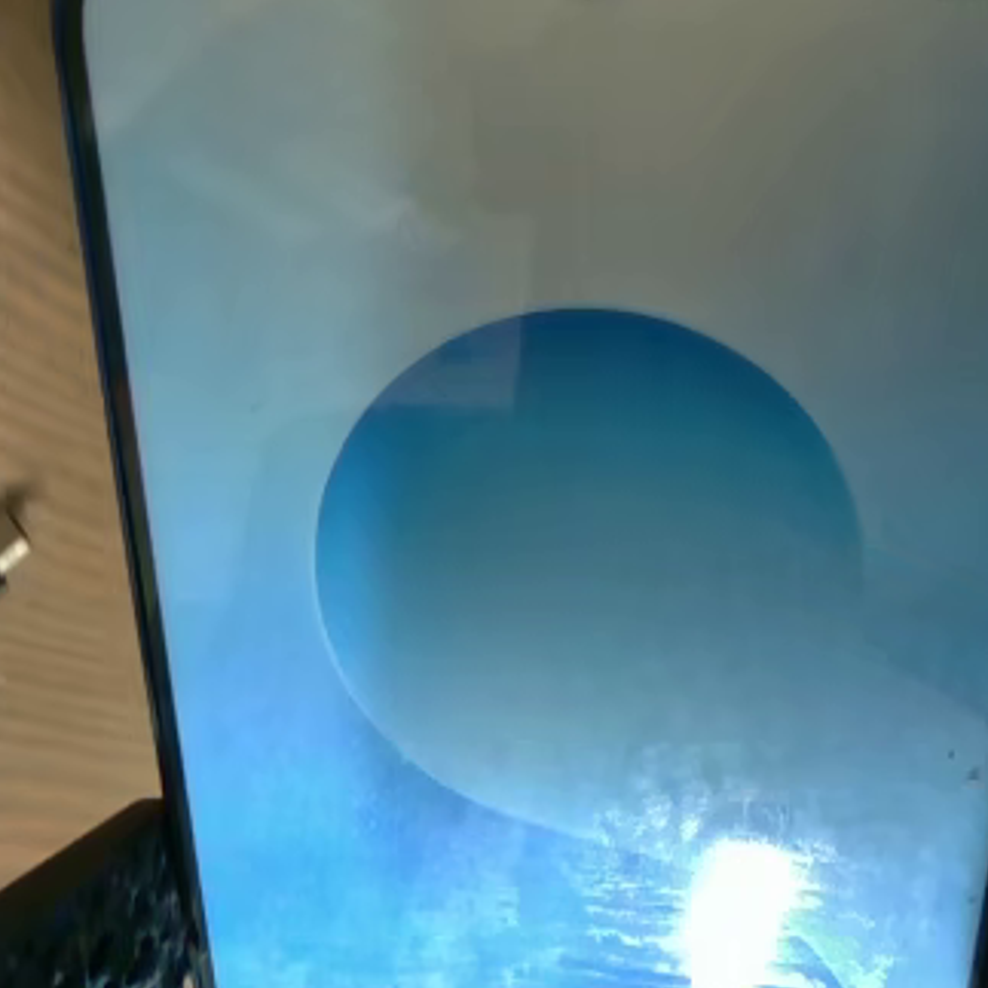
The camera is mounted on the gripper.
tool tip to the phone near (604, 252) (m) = 0.057
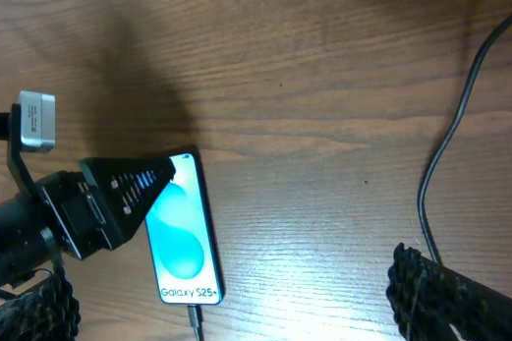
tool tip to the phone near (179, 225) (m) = 0.240
